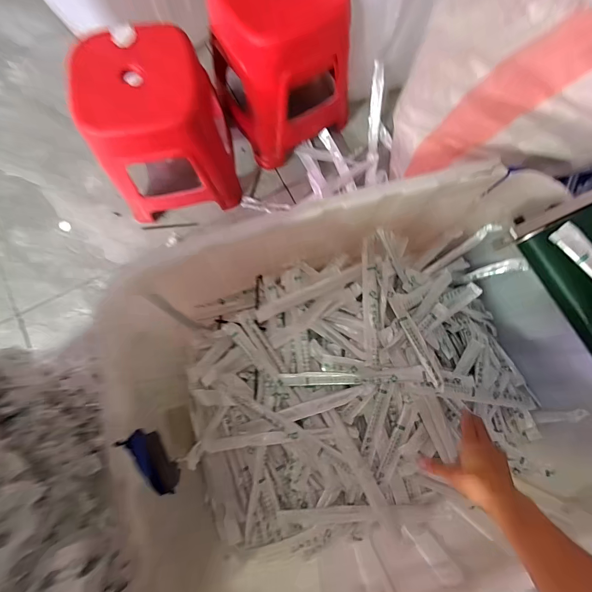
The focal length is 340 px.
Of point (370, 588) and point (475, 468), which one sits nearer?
point (475, 468)

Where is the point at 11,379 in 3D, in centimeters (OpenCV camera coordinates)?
(-37.5, 11.0, 44.8)

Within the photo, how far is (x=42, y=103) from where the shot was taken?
98.1cm

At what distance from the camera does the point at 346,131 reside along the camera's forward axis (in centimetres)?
99.3

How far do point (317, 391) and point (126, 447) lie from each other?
1.025ft

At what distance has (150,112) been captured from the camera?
669 mm

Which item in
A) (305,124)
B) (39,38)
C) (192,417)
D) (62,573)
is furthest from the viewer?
(39,38)

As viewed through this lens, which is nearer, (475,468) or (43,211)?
(475,468)

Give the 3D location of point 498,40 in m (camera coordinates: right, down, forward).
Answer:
(0.332, -0.417, 0.556)

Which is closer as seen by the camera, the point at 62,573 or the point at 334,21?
the point at 62,573

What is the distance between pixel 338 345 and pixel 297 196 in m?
0.50

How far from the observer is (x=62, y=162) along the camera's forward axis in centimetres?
96.2

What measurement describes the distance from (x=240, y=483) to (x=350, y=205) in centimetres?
50.5

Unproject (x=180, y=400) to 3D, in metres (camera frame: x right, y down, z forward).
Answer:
(-0.208, 0.188, 0.610)

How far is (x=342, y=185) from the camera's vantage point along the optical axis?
932 millimetres

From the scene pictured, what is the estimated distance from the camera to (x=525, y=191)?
552 mm

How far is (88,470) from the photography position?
444mm

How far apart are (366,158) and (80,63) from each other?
2.230 feet

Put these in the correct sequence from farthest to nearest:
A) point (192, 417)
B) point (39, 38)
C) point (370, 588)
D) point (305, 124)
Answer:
point (39, 38)
point (305, 124)
point (192, 417)
point (370, 588)

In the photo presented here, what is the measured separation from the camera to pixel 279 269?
0.64 meters

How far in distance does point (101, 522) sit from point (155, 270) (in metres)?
0.35

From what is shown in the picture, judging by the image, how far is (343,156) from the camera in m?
0.96

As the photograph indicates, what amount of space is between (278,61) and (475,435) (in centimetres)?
76.0
